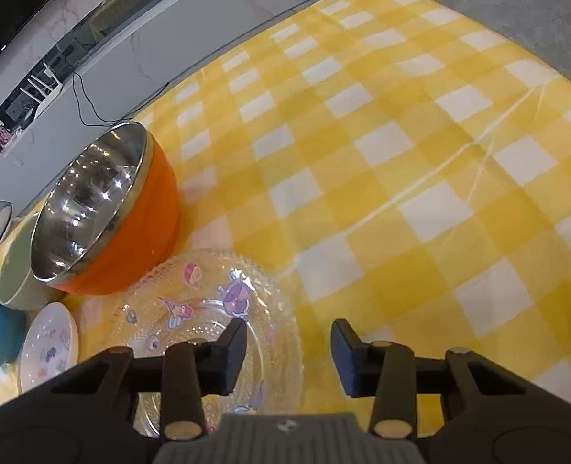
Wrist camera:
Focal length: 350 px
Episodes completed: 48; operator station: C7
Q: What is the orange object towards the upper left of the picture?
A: A bowl with a shiny metallic interior
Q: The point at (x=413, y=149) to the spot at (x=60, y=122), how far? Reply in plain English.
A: Roughly 1694mm.
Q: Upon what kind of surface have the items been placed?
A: A yellow and white checked cloth
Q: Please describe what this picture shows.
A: A black gripper is positioned above a pale plate with pink and purple decorations, beside an orange metal-lined bowl and other dishes on a yellow and white checked surface.
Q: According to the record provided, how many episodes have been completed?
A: 48 episodes
